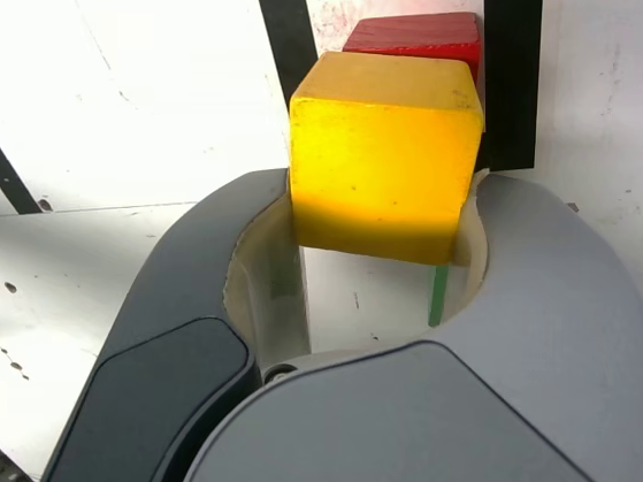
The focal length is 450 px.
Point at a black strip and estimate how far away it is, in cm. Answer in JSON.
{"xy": [10, 183], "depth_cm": 26.3}
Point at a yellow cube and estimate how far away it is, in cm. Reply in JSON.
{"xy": [387, 128], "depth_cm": 9.3}
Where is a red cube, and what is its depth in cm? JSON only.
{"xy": [425, 36], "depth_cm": 13.6}
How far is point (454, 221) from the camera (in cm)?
10.0
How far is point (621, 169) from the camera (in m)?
0.17
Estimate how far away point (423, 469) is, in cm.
4.9
